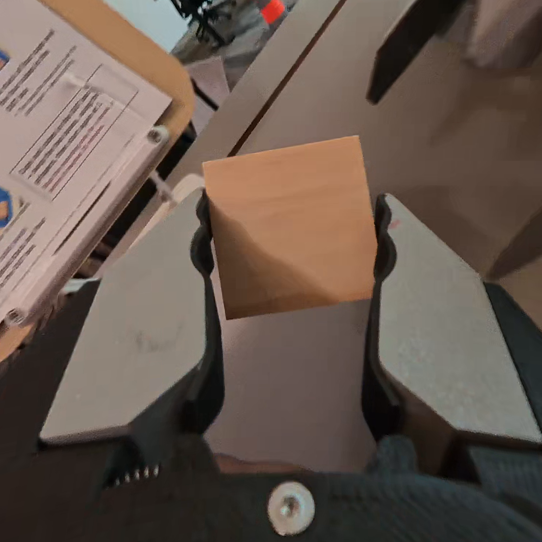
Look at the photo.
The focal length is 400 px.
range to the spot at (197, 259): 10 centimeters
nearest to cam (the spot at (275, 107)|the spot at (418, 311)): The spot at (418, 311)
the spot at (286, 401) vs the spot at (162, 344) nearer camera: The spot at (162, 344)
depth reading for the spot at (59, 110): 35 centimeters
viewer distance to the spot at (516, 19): 8 centimeters
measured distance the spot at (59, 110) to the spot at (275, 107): 25 centimeters
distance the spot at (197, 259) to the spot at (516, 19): 10 centimeters
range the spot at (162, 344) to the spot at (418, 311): 5 centimeters
